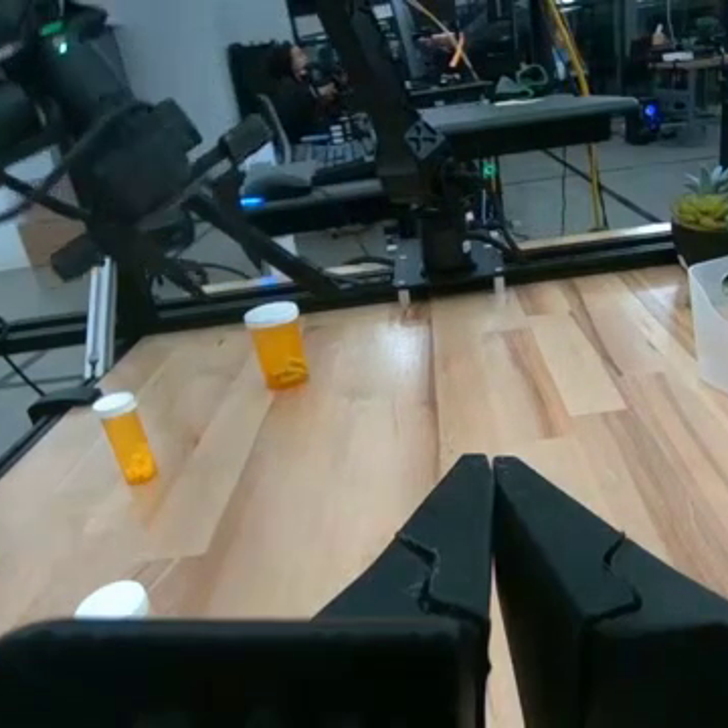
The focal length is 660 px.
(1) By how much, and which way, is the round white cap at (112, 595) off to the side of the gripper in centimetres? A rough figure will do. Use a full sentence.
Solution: The sideways correction needed to align the end effector with the round white cap at (112, 595) is 14 centimeters left.
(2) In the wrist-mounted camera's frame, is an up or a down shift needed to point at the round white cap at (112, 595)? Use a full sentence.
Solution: To face the round white cap at (112, 595) head-on, the arm should shift in its camera frame down.
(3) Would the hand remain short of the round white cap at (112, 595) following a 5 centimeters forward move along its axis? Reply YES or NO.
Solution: YES
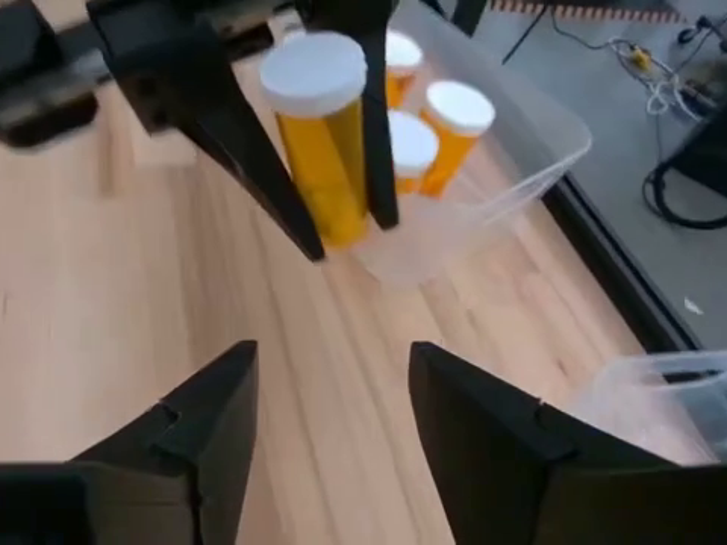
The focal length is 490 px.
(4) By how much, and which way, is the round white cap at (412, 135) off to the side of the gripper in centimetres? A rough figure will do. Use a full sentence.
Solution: The sideways correction needed to align the end effector with the round white cap at (412, 135) is 6 centimeters right.
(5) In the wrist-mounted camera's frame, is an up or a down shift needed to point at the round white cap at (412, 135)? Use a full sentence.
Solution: To face the round white cap at (412, 135) head-on, the arm should shift in its camera frame up.
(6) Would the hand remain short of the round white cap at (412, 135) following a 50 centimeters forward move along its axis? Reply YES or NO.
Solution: NO
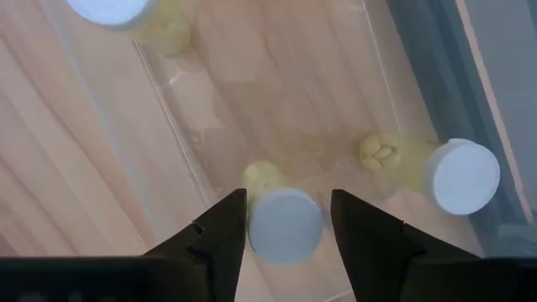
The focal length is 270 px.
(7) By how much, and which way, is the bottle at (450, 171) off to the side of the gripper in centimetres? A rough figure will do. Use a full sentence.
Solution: The sideways correction needed to align the end effector with the bottle at (450, 171) is 5 centimeters right.
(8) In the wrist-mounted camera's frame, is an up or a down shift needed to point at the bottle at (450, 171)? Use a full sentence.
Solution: To face the bottle at (450, 171) head-on, the arm should shift in its camera frame up.
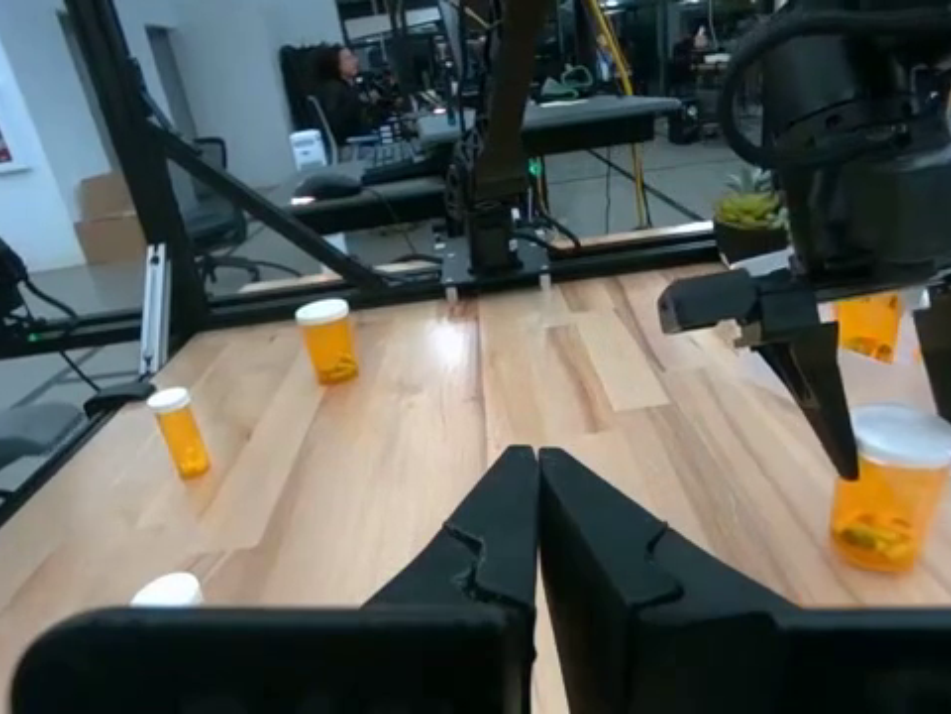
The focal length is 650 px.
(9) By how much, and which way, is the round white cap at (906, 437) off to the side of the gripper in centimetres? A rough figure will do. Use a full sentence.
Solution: The sideways correction needed to align the end effector with the round white cap at (906, 437) is 17 centimeters right.
